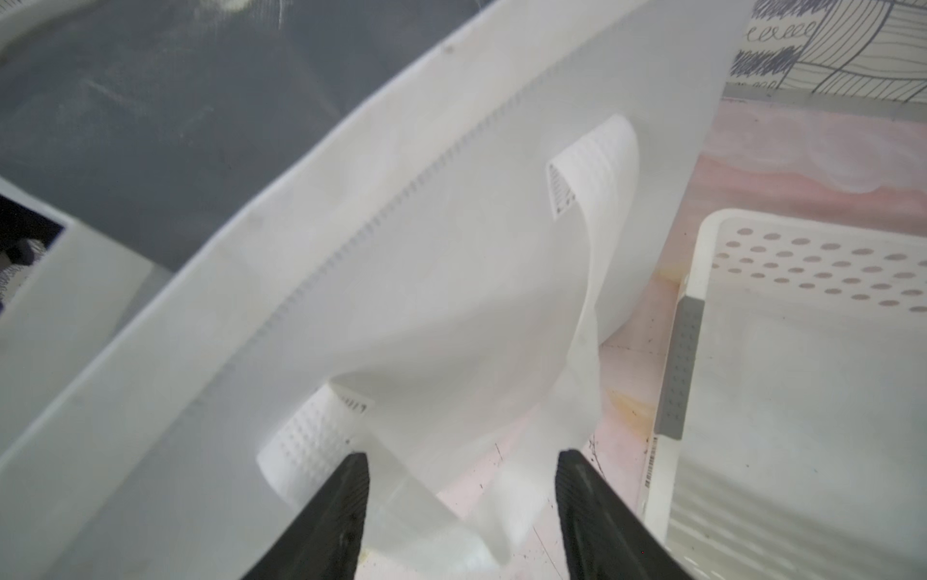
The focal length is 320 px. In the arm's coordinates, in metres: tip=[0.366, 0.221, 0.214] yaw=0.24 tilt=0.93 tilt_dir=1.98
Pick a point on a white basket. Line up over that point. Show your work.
White basket: pixel (787, 490)
Spot straight below the gripper: (512, 458)
Error right in the image ≈ 0.185 m
Error up in the image ≈ -0.015 m
Image right, in the arm's axes = (cos(yaw), sin(yaw)) = (cos(0.24), sin(0.24)) = (0.971, 0.238)
Image up, in the arm's axes = (-sin(yaw), cos(yaw)) = (-0.238, 0.971)
Move = error right · image right + error up · image up = 0.185 · (0.971, 0.238) + (-0.015) · (-0.238, 0.971) = (0.183, 0.029) m
New position = tip + move = (0.366, 0.221) + (0.183, 0.029) = (0.549, 0.250) m
Distance to move = √(0.183² + 0.029²) = 0.185 m
Lined up to begin with (within 0.02 m)? 0.185 ≥ 0.02, so no
